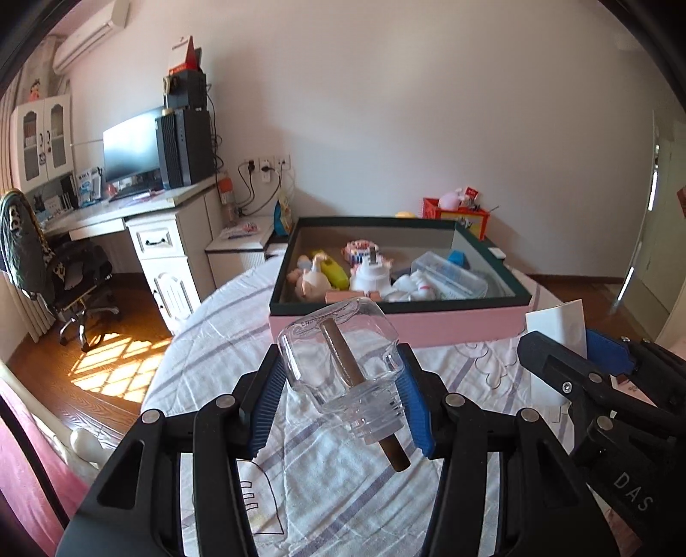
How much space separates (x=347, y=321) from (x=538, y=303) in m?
0.341

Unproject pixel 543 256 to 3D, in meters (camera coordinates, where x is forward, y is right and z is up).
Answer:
(1.532, 1.551, 0.195)

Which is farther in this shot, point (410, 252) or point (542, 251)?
point (542, 251)

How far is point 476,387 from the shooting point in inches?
8.16

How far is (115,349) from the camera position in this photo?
1.074 meters

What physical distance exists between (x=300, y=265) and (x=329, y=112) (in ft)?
3.832

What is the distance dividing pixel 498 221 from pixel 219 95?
179.5cm

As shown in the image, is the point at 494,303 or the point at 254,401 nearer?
the point at 254,401

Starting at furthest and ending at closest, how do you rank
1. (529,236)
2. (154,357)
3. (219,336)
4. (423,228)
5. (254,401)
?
(529,236), (154,357), (423,228), (219,336), (254,401)

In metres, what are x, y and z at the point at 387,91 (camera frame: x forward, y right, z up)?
(1.065, 0.253, 0.963)

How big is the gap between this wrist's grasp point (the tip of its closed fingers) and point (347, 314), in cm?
2.2

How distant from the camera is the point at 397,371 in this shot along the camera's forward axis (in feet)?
0.316

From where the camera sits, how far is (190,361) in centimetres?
23.0

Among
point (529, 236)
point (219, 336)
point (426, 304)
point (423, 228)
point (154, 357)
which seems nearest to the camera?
point (426, 304)

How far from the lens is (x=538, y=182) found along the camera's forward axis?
4.116 ft

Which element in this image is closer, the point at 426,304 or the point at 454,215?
the point at 426,304

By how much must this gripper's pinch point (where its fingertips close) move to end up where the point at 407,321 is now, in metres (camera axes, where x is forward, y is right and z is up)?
(0.107, 0.065, -0.002)

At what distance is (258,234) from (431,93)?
1.155 metres

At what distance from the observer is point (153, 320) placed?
1.298 metres

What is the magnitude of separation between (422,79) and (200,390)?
1.512 meters

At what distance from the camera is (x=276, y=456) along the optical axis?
158 millimetres

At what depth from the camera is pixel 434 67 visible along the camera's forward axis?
0.970m

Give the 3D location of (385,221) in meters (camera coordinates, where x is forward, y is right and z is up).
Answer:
(0.423, 0.079, 0.100)

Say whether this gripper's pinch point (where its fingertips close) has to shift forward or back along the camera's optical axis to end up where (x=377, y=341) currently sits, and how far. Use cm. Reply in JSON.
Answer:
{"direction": "back", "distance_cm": 1.8}

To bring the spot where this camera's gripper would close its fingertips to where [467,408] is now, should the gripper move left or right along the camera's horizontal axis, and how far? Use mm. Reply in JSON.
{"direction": "right", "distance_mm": 42}

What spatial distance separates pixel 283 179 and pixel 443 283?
1249mm

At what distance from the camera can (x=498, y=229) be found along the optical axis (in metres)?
1.445
